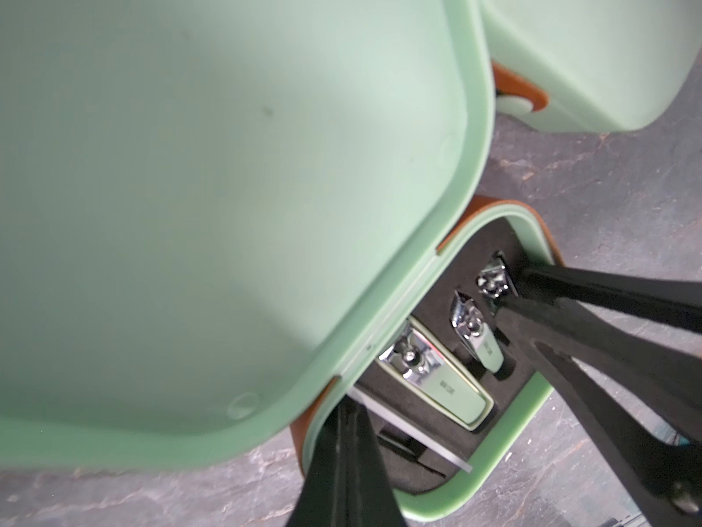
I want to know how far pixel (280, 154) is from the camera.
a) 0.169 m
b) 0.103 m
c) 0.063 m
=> c
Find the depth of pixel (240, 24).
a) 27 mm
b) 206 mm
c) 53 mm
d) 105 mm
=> c
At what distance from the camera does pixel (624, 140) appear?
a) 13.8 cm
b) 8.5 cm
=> a
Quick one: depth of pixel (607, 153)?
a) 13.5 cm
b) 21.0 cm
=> a
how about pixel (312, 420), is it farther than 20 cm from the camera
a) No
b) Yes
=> a
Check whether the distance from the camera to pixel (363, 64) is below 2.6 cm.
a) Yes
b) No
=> b
